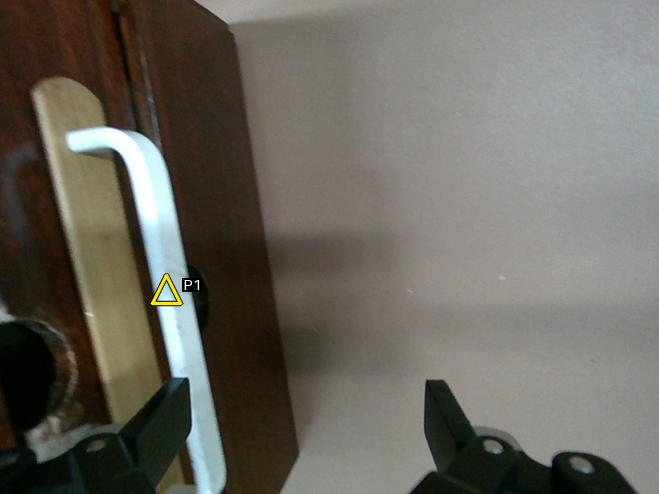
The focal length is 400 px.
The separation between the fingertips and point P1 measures 7 cm.
